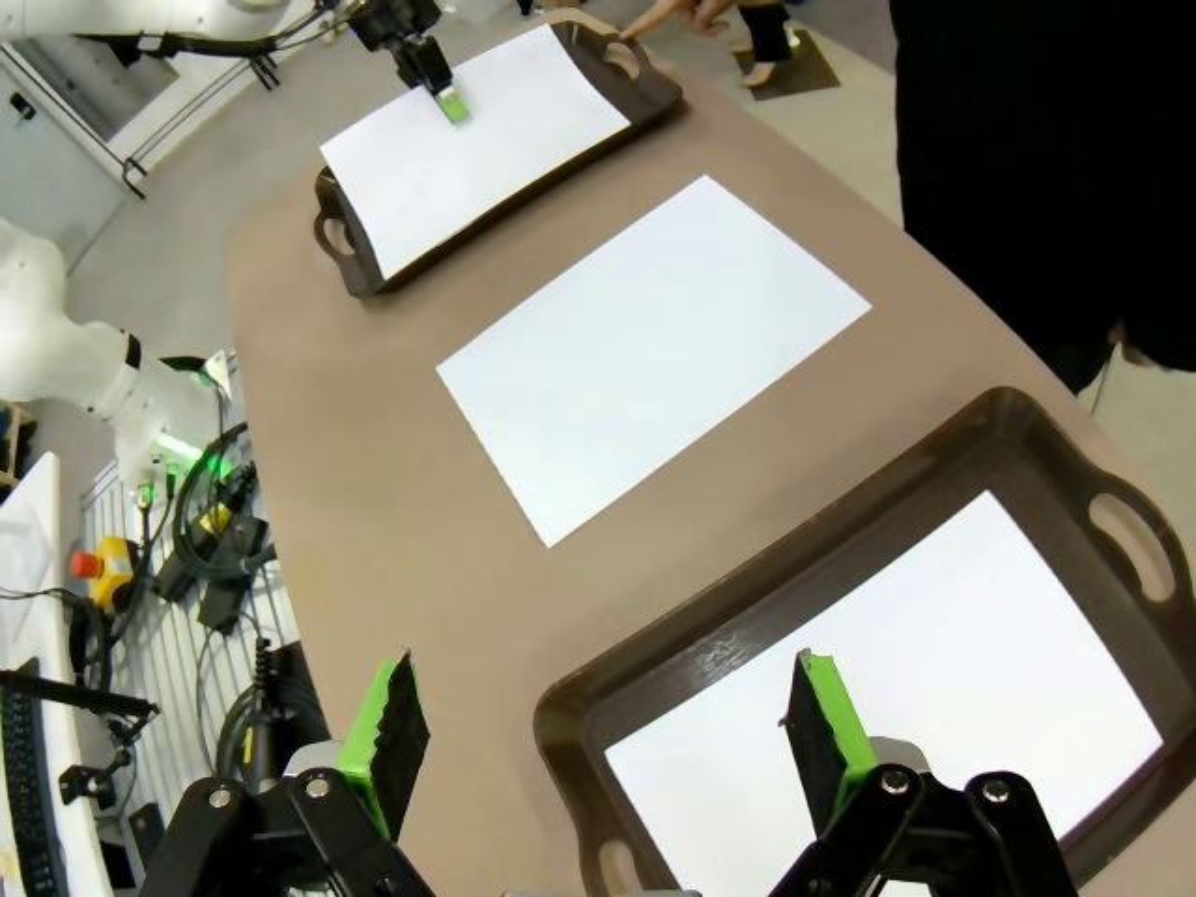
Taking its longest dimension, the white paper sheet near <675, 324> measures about 0.300 m.
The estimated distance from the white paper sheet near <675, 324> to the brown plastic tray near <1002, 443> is 0.262 m.
